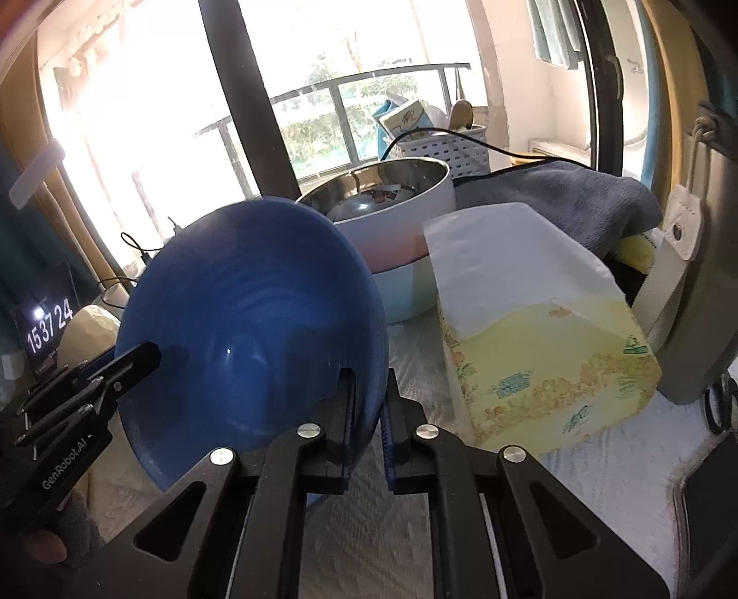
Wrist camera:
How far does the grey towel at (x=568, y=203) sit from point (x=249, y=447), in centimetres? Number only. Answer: 30.6
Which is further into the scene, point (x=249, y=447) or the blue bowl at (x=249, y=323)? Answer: blue bowl at (x=249, y=323)
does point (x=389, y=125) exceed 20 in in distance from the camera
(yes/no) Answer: no
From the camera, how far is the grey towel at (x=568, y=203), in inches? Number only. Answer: 7.5
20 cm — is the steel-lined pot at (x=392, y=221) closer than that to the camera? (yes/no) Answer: yes
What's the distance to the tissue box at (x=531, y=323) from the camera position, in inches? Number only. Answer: 4.3
